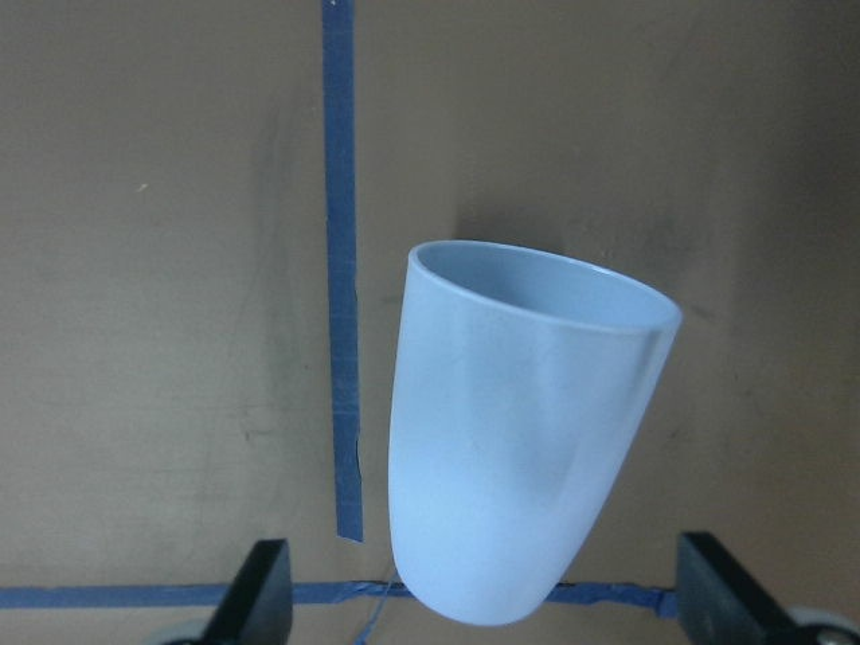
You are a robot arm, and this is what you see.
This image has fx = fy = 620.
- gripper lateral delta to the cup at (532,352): 1.2 cm to the right.
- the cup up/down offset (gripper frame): 5.2 cm up.
